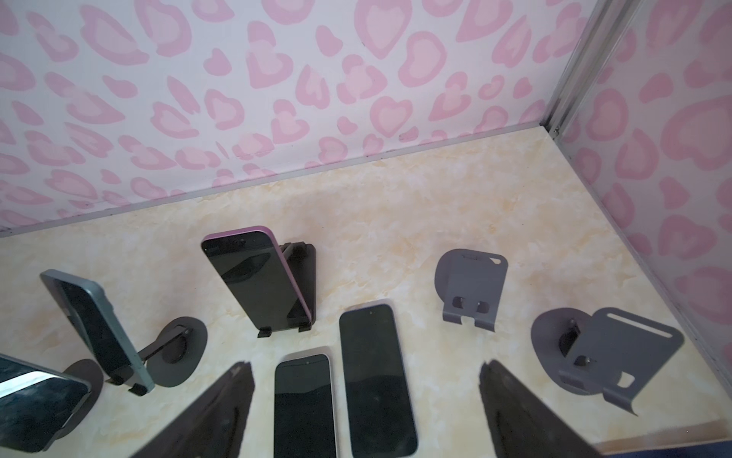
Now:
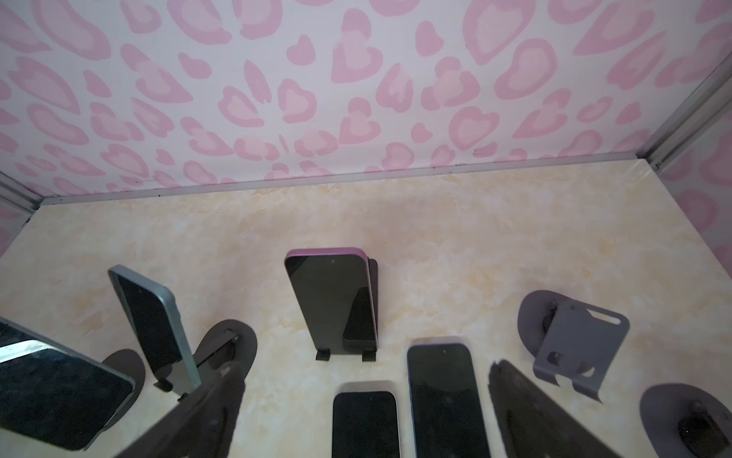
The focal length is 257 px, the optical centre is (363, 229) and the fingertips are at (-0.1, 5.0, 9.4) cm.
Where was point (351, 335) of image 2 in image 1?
[295, 314]
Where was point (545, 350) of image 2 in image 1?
[450, 296]
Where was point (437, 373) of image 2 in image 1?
[364, 332]
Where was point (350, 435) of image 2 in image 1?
[290, 397]
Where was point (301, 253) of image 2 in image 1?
[213, 236]
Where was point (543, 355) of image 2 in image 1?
[449, 301]
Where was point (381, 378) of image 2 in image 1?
[318, 345]
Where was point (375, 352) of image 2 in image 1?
[312, 324]
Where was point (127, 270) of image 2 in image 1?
[59, 273]
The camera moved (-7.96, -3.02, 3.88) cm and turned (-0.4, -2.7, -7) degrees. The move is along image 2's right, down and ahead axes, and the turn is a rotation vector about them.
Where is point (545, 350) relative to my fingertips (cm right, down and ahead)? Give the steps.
In image 1: (450, 296)
Lens distortion: small
Without the rotation = (450, 296) rotated by (0.4, 2.7, 7) degrees = (455, 306)
Parallax in x = 455 - 545 = -90 px
Pixels from centre = 455 - 363 = 92 px
Depth = (focal length * move right - pixels from centre * move ahead) / parallax = (257 * (-7.96) - 92 * 3.88) / (-90) = (-2045.72 - 356.96) / (-90) = -2402.68 / (-90) = 26.7 cm
Right of the camera ~ 19.0 cm
Down from the camera ~ 11.9 cm
Offset = (right, down, depth) - fingertips = (19.0, 11.9, 26.7) - (-0.1, 5.0, 9.4) = (19.1, 6.9, 17.3) cm
Between the fingers? no
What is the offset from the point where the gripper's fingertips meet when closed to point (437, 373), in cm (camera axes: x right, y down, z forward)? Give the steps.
In image 1: (364, 332)
Lens distortion: small
Without the rotation = (364, 332) rotated by (0.4, 2.7, 7) degrees = (364, 330)
Parallax in x = 364 - 437 = -73 px
Pixels from centre = 364 - 363 = 1 px
Depth = (focal length * move right - pixels from centre * move ahead) / parallax = (257 * (-7.96) - 1 * 3.88) / (-73) = (-2045.72 - 3.88) / (-73) = -2049.6 / (-73) = 28.1 cm
Right of the camera ~ 8.1 cm
Down from the camera ~ 14.7 cm
Offset = (right, down, depth) - fingertips = (8.1, 14.7, 28.1) - (-0.1, 5.0, 9.4) = (8.2, 9.7, 18.7) cm
Between the fingers? no
